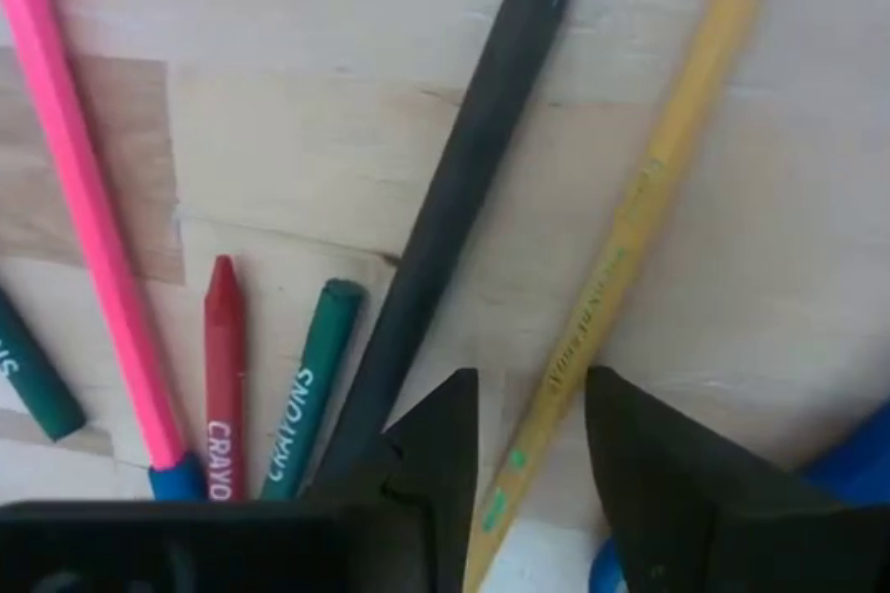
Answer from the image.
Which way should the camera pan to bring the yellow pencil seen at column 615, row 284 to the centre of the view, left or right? Right
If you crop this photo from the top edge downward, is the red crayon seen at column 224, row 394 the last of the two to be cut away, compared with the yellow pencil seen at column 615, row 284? Yes
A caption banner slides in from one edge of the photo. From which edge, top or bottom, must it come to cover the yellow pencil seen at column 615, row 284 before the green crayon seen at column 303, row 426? Top
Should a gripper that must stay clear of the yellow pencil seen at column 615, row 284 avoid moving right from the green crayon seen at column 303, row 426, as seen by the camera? Yes
